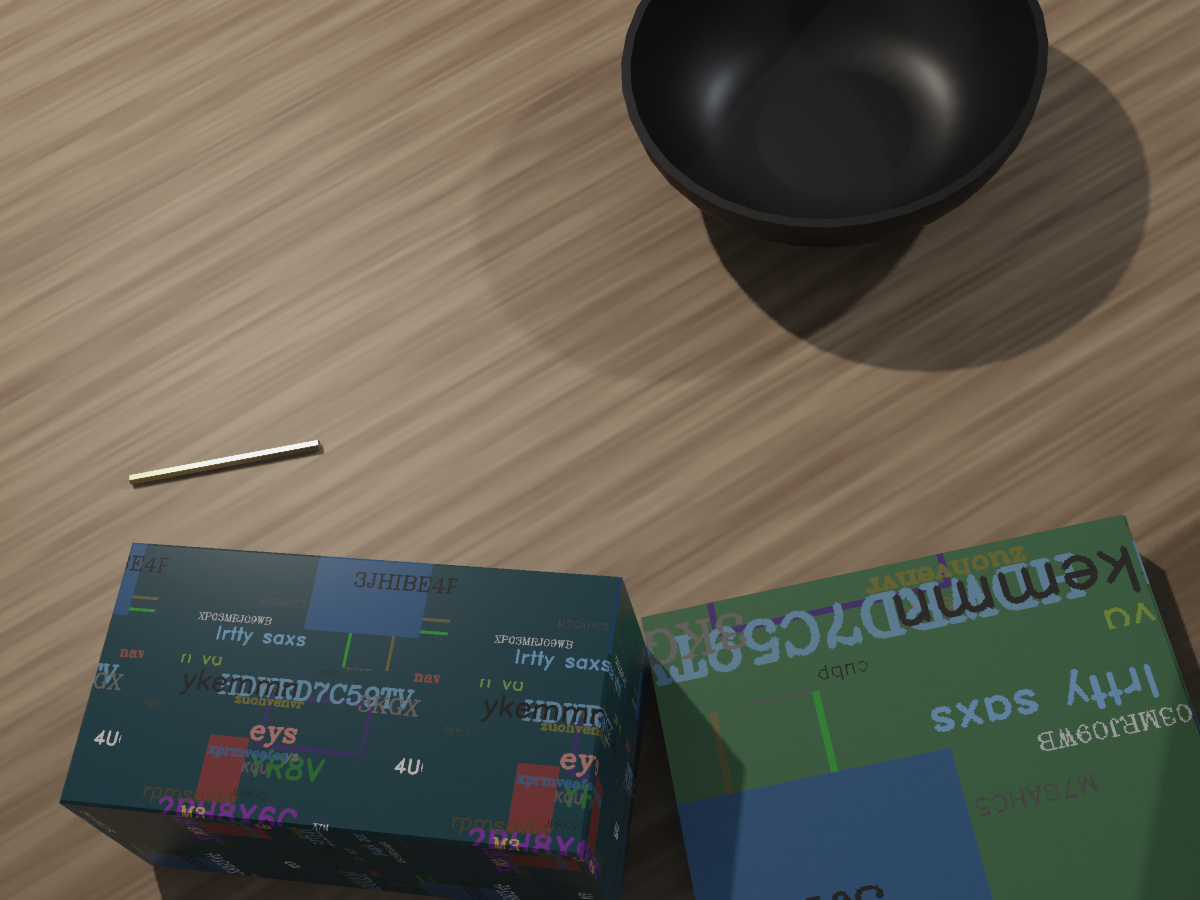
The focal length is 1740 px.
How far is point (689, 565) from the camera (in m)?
0.52
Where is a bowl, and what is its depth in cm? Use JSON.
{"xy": [832, 108], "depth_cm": 58.6}
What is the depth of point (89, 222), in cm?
61.7
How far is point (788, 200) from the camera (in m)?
0.57
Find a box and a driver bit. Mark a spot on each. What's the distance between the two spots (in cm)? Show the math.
Box: at (367, 723), depth ≈ 44.3 cm
Driver bit: at (225, 462), depth ≈ 55.9 cm
Offset in the image plane ≈ 9.0 cm
Depth offset = 55.9 - 44.3 = 11.6 cm
Straight-line distance = sqrt(offset in the image plane^2 + depth offset^2) = sqrt(9.0^2 + 11.6^2) = 14.7 cm
